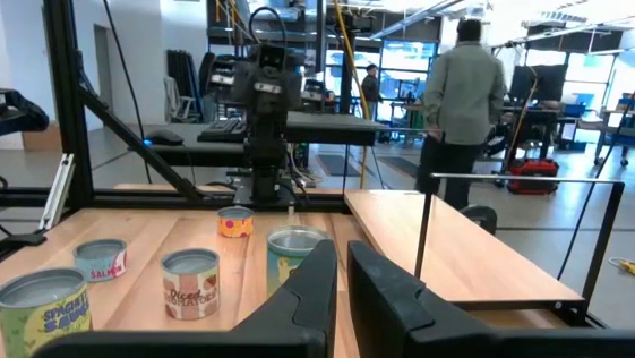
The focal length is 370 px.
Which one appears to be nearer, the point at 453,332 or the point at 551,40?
the point at 453,332

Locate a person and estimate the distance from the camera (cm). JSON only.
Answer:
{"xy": [465, 92], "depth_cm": 223.4}

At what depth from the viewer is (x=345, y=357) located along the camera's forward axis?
0.356 m

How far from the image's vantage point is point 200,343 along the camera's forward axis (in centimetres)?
3.4

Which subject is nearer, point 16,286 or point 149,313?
point 16,286

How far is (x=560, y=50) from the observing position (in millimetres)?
4804

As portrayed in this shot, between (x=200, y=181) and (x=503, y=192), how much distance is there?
3.907m

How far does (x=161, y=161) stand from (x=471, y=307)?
1.993 feet

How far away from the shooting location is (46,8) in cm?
63.2

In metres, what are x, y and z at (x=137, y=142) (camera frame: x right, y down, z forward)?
(-0.349, -0.071, 0.705)

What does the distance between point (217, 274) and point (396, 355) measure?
377 mm

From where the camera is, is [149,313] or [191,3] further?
[191,3]

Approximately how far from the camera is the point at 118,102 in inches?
204.87

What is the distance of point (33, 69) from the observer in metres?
4.384

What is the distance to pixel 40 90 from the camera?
4.512m

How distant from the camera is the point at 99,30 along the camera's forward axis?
16.512 feet

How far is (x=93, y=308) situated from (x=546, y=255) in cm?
294.1

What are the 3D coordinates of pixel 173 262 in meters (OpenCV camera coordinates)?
(-0.160, 0.093, 0.402)
